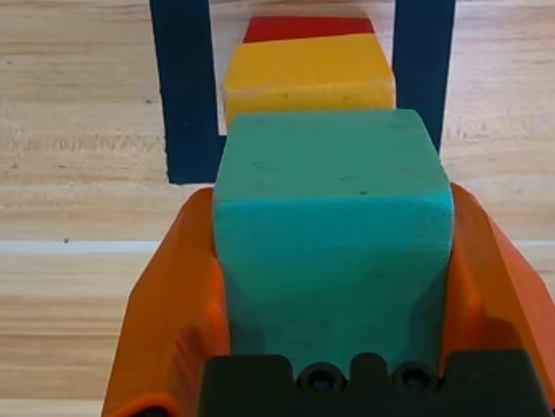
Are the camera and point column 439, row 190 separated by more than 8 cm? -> yes
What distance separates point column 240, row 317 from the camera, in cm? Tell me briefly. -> Depth: 11.6 cm.
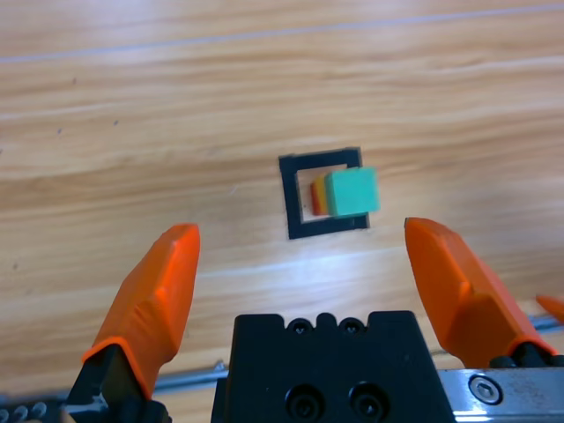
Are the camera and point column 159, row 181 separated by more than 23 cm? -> yes
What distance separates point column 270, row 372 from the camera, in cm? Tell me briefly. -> Depth: 6.8 cm.
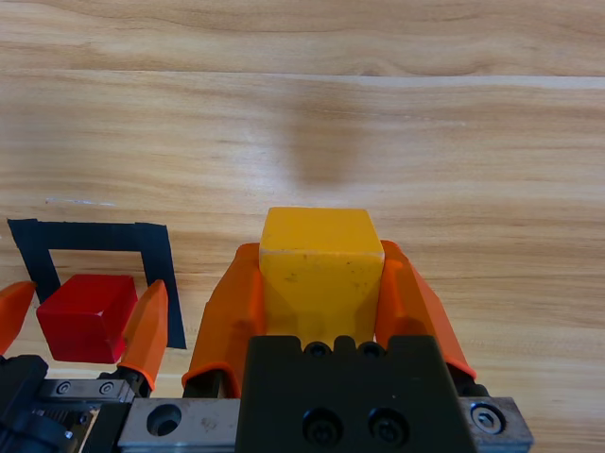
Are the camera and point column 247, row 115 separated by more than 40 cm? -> no
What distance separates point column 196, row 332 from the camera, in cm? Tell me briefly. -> Depth: 26.6 cm.
